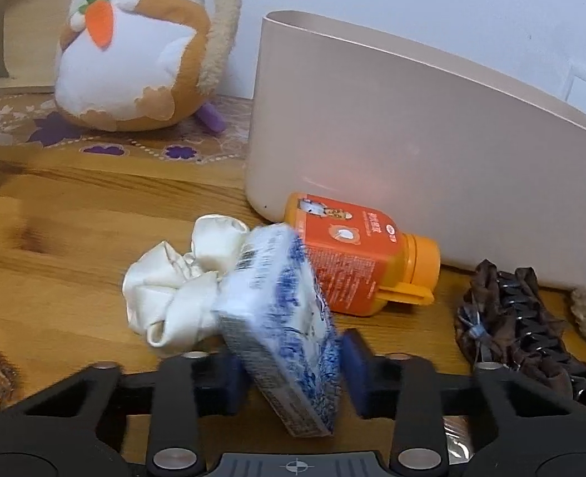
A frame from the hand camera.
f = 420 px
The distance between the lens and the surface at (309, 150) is 215 millimetres.
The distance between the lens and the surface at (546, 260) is 243 millimetres.
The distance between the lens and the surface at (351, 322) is 202 millimetres.
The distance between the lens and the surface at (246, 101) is 470 millimetres.
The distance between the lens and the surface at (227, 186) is 290 millimetres.
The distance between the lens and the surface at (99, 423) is 69 millimetres.
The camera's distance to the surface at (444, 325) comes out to 214 millimetres.
